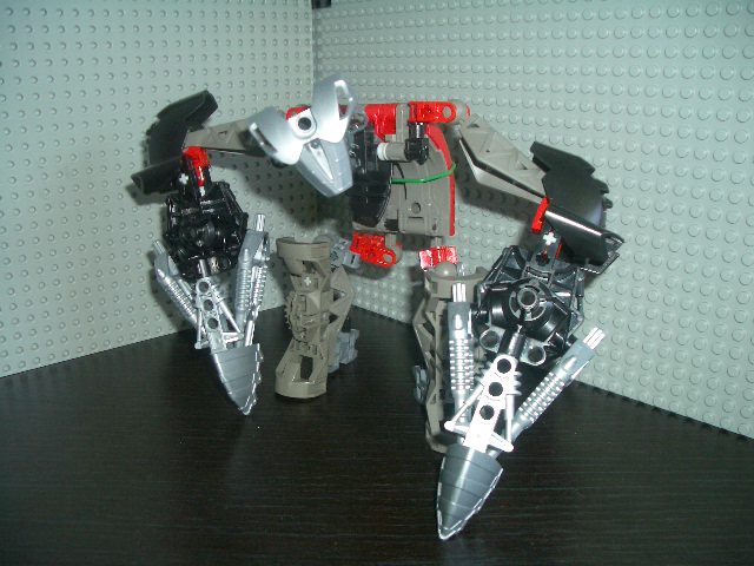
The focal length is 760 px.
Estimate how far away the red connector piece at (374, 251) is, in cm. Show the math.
Edges: (350, 245), (399, 254)
Actual span ≈ 2.1 cm
Span in pixels = √((399 - 350)² + (254 - 245)²) = 50 px
Distance = focal length × actual span / span in pixels = 760 × 2.1 / 50 = 31.9 cm
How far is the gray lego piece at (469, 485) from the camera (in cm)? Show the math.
Edges: (476, 449), (446, 540)
Actual span ≈ 3.1 cm
Span in pixels = √((476 - 446)² + (540 - 449)²) = 96 px
Distance = focal length × actual span / span in pixels = 760 × 3.1 / 96 = 24.5 cm
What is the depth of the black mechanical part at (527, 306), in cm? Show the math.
Edges: (537, 247), (537, 367)
Actual span ≈ 3.9 cm
Span in pixels = 367 - 247 = 120 px
Distance = focal length × actual span / span in pixels = 760 × 3.9 / 120 = 24.7 cm
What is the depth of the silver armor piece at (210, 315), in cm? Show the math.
Edges: (262, 214), (243, 414)
Actual span ≈ 8.7 cm
Span in pixels = √((262 - 243)² + (414 - 214)²) = 201 px
Distance = focal length × actual span / span in pixels = 760 × 8.7 / 201 = 32.9 cm
